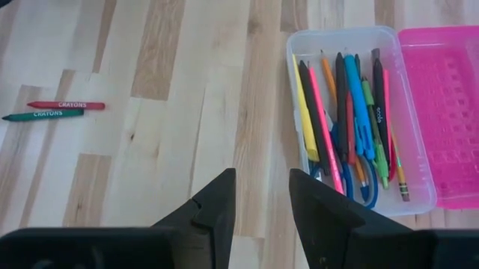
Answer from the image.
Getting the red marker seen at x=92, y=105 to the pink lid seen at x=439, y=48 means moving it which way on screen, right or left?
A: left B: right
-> B: right
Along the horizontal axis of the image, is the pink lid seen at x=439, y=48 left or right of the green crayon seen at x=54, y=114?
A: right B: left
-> A: right
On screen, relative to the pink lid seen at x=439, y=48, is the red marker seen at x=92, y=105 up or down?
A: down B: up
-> A: down
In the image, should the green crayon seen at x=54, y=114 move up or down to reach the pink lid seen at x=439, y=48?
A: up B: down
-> A: up
